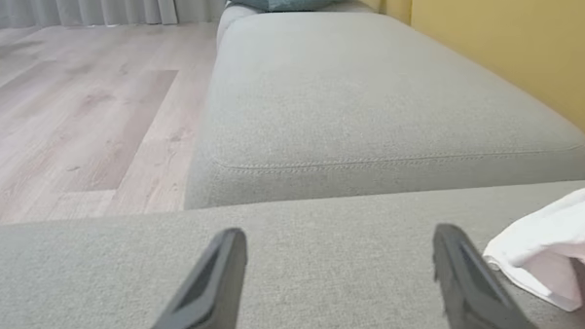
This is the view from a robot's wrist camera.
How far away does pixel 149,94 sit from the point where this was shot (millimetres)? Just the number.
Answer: 1978
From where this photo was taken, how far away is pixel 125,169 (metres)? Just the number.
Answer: 1.352
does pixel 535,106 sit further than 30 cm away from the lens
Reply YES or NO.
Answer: YES.
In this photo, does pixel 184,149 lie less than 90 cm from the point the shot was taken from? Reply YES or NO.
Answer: NO.
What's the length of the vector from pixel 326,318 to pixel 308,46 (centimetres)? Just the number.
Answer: 81.8
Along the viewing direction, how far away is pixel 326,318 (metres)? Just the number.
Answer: 0.266
